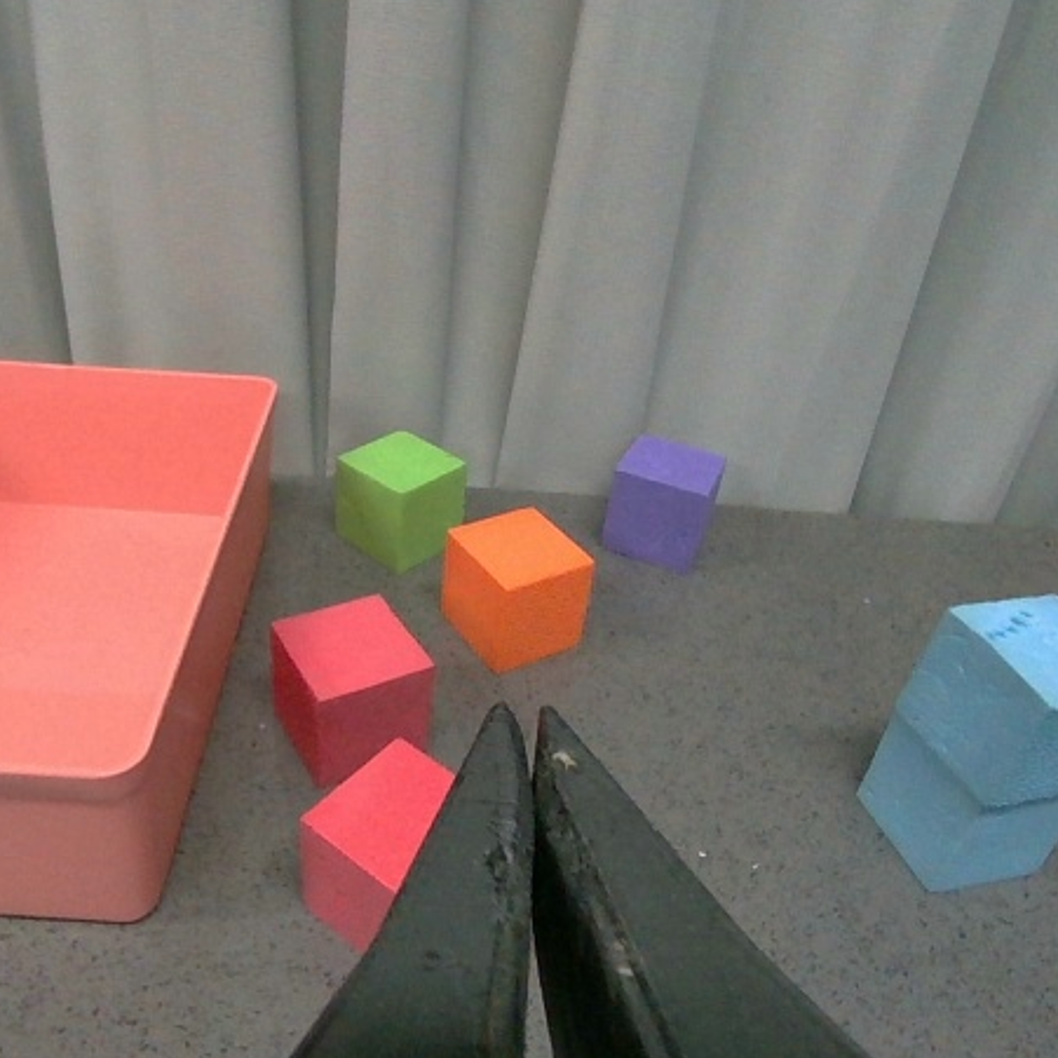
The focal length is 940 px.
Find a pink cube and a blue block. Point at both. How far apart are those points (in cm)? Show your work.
Pink cube: pixel (364, 831), depth ≈ 35.6 cm
Blue block: pixel (1021, 695), depth ≈ 35.8 cm
Gap across the image ≈ 25.8 cm
Depth gap = 35.8 - 35.6 = 0.2 cm
Distance = √(gap across the image² + depth gap²) = √(25.8² + 0.2²) = 25.8 cm
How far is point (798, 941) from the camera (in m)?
0.394
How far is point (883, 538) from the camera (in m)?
0.678
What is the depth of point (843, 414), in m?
0.649
